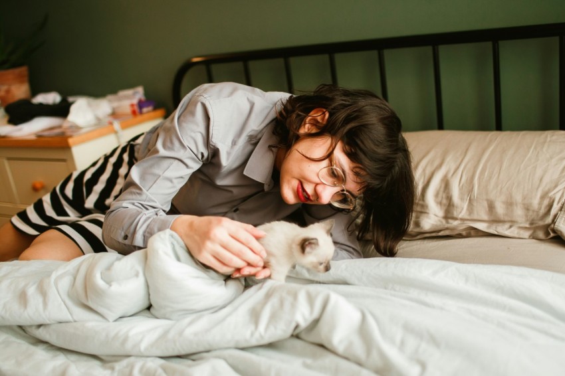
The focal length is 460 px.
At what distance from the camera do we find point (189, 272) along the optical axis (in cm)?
89

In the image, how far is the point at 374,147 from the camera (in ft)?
3.50

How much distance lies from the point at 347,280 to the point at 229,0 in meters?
1.52

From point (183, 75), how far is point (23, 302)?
1.51m

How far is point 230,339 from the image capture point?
794 mm

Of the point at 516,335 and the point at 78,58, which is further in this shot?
the point at 78,58

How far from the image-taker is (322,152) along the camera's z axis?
3.49 ft

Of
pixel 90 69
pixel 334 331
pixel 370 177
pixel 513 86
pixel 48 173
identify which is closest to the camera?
pixel 334 331

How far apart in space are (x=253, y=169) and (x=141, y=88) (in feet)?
4.72

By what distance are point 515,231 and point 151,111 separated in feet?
5.94

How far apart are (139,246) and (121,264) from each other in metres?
0.15

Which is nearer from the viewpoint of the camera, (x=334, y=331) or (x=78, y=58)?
(x=334, y=331)

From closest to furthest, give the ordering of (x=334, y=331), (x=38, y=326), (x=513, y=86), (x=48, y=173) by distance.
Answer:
(x=334, y=331)
(x=38, y=326)
(x=513, y=86)
(x=48, y=173)

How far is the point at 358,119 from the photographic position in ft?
3.51

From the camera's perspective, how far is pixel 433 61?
1.61 m

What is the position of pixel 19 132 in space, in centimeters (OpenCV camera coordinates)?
(-122, -26, 213)

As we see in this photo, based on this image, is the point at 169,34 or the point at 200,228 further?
the point at 169,34

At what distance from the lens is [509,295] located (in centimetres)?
87

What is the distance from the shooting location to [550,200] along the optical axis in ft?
3.76

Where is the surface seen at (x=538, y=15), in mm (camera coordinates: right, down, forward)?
(824, -555, 1476)

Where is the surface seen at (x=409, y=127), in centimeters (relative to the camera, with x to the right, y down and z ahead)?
(50, -24, 182)

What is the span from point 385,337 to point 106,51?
90.6 inches

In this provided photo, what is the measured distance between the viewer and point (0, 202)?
2393 millimetres
